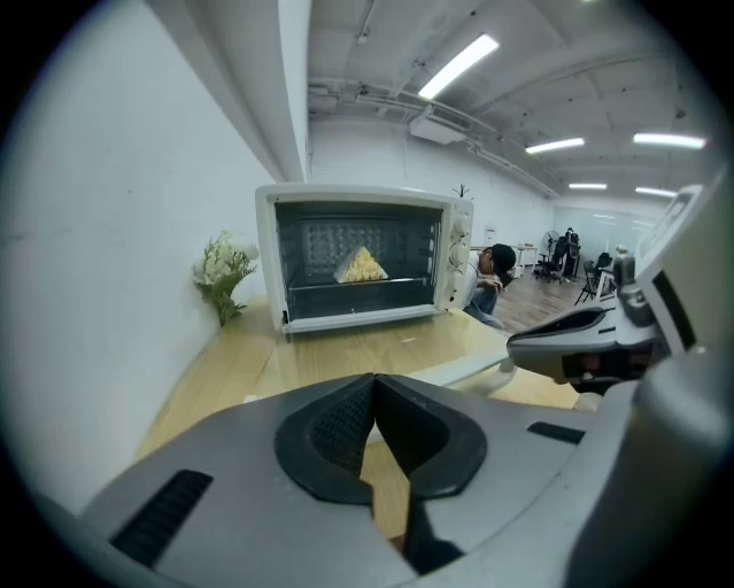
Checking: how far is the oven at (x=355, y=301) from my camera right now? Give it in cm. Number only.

37.5

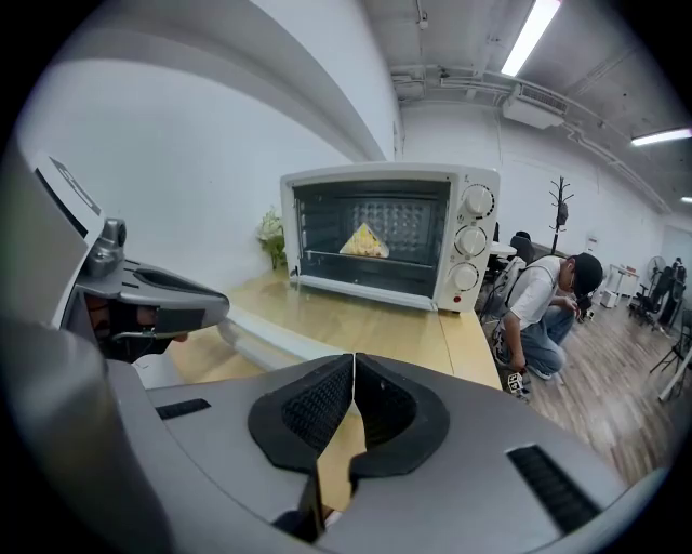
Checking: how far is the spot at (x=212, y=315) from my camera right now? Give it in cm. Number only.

10.9

